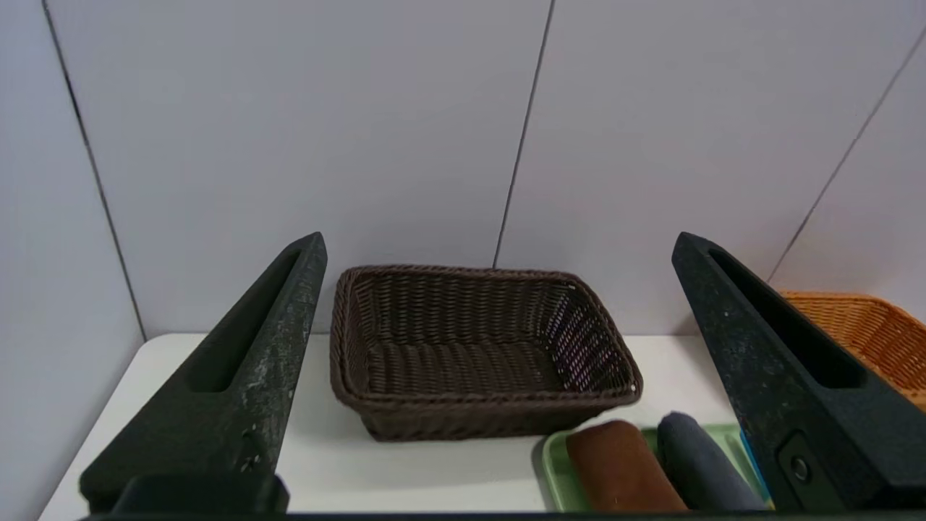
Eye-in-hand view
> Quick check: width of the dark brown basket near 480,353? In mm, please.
187mm
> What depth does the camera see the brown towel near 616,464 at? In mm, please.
418mm or so.
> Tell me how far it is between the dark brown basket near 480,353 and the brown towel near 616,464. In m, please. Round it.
I get 0.21m.
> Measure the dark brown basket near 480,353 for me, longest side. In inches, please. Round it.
Probably 12in.
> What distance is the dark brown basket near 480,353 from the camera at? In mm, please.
Approximately 582mm.
